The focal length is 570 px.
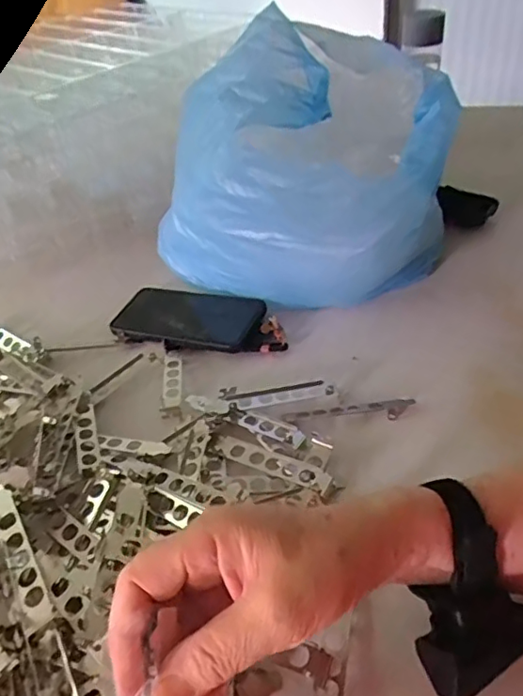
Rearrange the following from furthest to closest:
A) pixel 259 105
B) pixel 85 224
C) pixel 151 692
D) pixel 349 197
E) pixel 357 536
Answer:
pixel 85 224 → pixel 259 105 → pixel 349 197 → pixel 357 536 → pixel 151 692

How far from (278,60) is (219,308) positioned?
259 mm

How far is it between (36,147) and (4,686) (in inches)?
21.11

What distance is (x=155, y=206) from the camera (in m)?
0.763

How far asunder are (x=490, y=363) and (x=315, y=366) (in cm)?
15.9

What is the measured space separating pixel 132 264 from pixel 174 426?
32.3 centimetres

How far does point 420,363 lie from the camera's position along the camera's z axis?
53.0 centimetres

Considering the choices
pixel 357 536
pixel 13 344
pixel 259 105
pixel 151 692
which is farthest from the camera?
pixel 13 344

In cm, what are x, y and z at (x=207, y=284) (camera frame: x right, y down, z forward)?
(-6.0, -7.1, 63.0)

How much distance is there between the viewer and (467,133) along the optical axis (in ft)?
2.571

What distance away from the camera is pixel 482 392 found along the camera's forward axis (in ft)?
1.645

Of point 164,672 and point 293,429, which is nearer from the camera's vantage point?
point 164,672

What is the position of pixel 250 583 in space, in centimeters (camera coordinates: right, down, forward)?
(-0.5, 11.0, 26.2)

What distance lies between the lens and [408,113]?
58.0 centimetres

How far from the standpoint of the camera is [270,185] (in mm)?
443

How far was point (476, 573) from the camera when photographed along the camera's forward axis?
0.986 ft

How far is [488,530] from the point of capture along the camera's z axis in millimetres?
305

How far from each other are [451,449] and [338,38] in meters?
0.440

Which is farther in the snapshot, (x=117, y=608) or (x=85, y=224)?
(x=85, y=224)

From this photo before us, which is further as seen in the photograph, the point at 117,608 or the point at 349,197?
the point at 349,197

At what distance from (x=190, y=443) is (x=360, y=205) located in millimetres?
242

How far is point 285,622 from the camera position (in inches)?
9.72

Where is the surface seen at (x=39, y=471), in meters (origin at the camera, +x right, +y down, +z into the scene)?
(-0.174, 0.097, 0.446)
